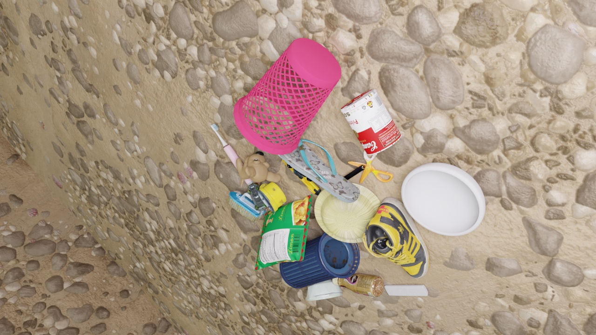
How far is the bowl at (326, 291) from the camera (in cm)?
136.8
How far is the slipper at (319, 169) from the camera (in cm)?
106.9
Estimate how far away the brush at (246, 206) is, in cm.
141.2
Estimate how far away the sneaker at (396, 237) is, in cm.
105.5
